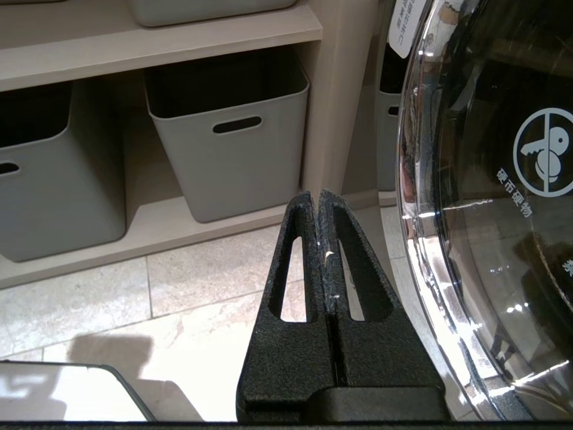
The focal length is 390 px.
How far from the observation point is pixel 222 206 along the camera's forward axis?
759mm

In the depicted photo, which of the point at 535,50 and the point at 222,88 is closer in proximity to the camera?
the point at 535,50

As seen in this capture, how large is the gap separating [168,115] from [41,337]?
1.534ft

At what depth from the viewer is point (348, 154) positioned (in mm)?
640

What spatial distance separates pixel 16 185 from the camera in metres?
0.58

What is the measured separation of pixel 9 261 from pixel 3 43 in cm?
43.8

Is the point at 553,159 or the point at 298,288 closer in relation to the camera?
the point at 553,159

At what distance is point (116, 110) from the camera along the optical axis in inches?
36.50

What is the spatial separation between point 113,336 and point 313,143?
50.1 centimetres

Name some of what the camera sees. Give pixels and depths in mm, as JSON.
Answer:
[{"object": "tiled floor", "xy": [139, 310], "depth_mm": 733}]

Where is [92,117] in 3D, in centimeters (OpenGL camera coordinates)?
(-34.7, 17.5, -69.1)

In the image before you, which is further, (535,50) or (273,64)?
(273,64)

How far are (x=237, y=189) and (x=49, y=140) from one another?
0.31 m

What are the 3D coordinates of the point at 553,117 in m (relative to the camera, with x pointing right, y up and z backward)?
(0.152, 0.055, -0.219)

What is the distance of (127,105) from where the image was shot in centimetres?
94.2

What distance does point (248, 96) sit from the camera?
0.80 m

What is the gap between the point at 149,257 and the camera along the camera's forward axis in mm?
797

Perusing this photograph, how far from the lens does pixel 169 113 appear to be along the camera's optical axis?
2.447ft
